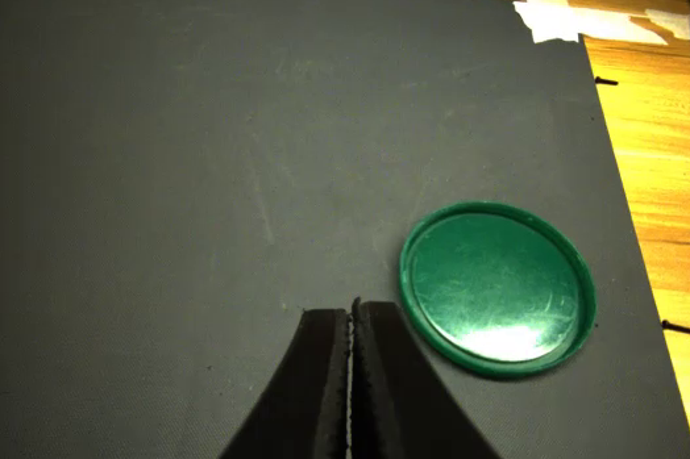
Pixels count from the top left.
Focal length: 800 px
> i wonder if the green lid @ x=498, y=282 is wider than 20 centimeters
no
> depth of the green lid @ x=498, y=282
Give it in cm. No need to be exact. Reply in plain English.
The z-distance from the camera to the green lid @ x=498, y=282 is 30 centimeters.
